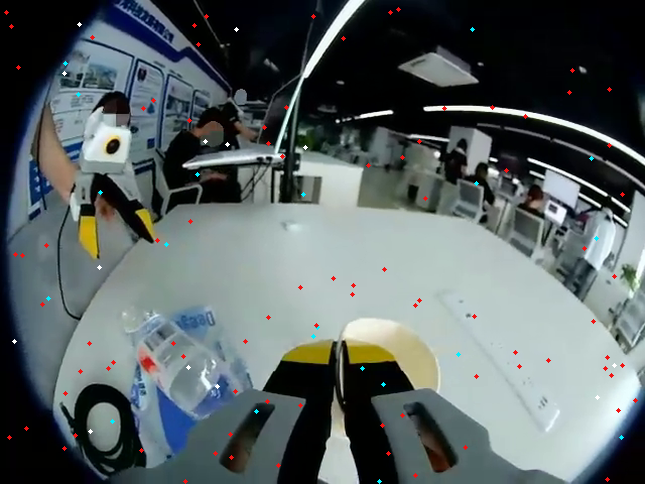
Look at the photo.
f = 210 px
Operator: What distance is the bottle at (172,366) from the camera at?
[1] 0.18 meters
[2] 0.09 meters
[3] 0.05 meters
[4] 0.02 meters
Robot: 2
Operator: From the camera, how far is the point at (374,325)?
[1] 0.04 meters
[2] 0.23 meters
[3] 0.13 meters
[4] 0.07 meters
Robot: 3
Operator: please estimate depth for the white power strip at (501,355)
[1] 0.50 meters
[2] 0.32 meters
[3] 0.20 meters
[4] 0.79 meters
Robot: 3
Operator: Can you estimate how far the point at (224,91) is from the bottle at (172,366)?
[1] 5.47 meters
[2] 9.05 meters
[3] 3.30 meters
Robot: 1
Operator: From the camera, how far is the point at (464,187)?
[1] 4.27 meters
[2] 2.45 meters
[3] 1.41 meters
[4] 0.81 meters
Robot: 2
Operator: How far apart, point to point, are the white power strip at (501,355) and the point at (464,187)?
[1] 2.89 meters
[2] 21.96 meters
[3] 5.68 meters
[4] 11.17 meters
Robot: 1
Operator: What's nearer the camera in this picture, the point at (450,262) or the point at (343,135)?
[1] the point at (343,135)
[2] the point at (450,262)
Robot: 2
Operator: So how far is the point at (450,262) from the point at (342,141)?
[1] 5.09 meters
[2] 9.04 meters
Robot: 1
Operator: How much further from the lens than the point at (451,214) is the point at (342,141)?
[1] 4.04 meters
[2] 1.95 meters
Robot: 2
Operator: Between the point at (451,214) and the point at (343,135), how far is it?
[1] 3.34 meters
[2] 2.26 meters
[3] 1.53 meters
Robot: 1
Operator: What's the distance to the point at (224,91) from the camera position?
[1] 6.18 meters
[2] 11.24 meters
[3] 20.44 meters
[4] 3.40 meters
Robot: 4
